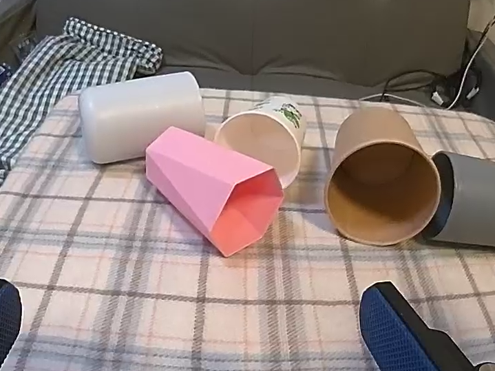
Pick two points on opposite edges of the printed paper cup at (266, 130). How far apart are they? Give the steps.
Physical size ≈ 5.6 cm
Opposite edges: (240, 112), (301, 153)
Apparent size = sqrt((301 - 240)^2 + (153 - 112)^2) = 73 px
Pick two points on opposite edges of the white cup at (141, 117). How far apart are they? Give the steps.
Physical size ≈ 10.4 cm
Opposite edges: (81, 129), (204, 106)
Apparent size = sqrt((204 - 81)^2 + (129 - 106)^2) = 125 px
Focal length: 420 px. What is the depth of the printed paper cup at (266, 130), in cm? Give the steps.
Depth = focal length * physical size / apparent size = 420 * 5.6 / 73 = 32.2 cm
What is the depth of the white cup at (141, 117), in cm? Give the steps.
Depth = focal length * physical size / apparent size = 420 * 10.4 / 125 = 34.9 cm
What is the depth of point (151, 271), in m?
0.275
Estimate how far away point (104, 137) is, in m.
0.340
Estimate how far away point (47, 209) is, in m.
0.322
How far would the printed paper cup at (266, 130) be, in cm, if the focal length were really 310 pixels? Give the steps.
Depth = focal length * physical size / apparent size = 310 * 5.6 / 73 = 23.8 cm
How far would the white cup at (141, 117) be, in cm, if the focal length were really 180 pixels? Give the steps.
Depth = focal length * physical size / apparent size = 180 * 10.4 / 125 = 15.0 cm
